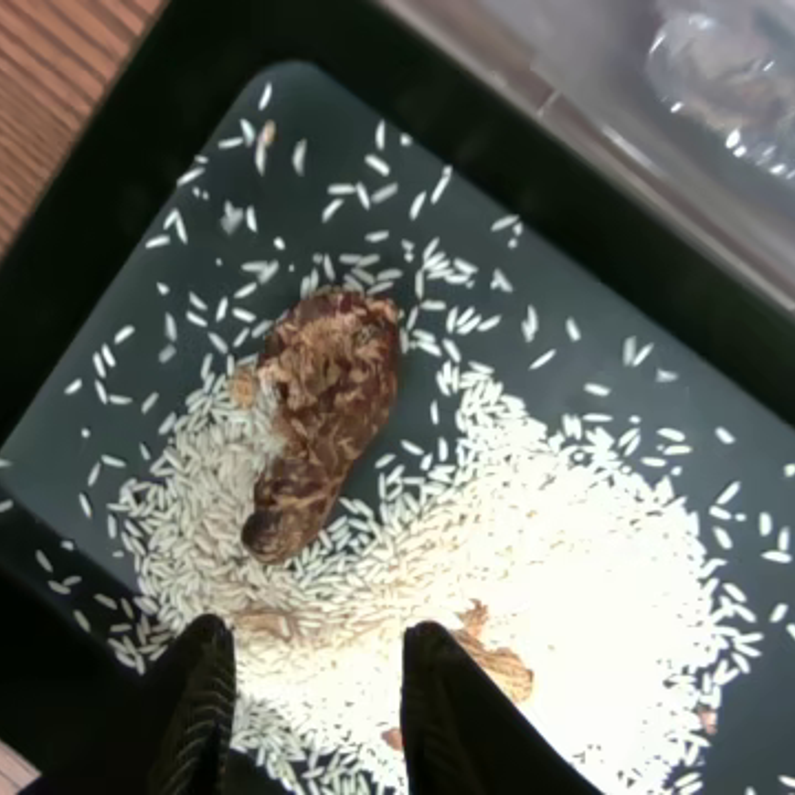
am i left of the silver wrapper at (732, 76)
True or false?
true
Is the pointing axis of your fingers within 2 centimeters of the brown food scrap at (330, 345)? True or false?
true
Ignoring left-right and up-down, how far ahead of the fingers along the gripper's pointing direction is the silver wrapper at (732, 76)?
Roughly 9.3 centimeters ahead of the tips.
